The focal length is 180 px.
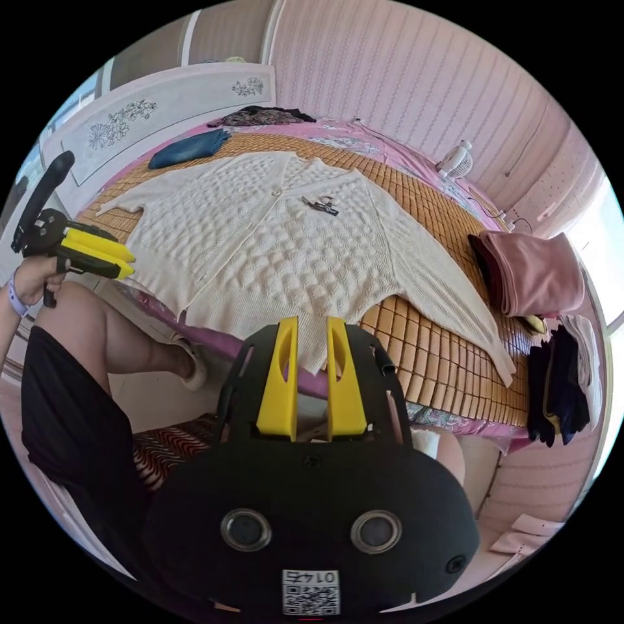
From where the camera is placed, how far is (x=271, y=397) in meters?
0.07

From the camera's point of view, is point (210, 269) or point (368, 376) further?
point (210, 269)

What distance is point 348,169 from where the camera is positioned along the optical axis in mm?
460

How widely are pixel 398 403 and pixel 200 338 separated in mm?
269

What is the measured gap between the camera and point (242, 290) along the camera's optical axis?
0.756ft

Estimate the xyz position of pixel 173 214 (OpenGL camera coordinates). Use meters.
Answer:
(-0.281, 0.212, -0.273)

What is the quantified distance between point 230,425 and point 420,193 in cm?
78.9

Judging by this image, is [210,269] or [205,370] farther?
[205,370]

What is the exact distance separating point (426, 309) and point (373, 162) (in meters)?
0.67

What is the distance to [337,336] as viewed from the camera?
100 mm

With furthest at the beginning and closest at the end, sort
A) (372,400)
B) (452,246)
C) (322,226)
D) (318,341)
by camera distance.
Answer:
(452,246) → (322,226) → (318,341) → (372,400)

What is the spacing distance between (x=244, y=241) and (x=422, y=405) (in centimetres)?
36.9

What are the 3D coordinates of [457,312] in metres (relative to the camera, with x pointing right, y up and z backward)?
(0.277, 0.011, -0.282)

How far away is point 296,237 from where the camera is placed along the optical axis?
286 millimetres

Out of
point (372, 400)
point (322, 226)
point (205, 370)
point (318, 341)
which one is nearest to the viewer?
point (372, 400)

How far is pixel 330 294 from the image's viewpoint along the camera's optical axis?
24.2 centimetres

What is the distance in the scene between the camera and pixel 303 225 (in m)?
0.30

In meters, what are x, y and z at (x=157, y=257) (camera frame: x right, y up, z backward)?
(-0.261, 0.103, -0.234)

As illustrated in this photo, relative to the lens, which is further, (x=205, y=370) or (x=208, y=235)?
(x=205, y=370)

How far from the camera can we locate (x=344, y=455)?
46 millimetres

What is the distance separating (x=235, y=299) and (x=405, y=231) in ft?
1.23

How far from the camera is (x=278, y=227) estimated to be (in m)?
0.29

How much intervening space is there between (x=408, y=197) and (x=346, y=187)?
0.745ft
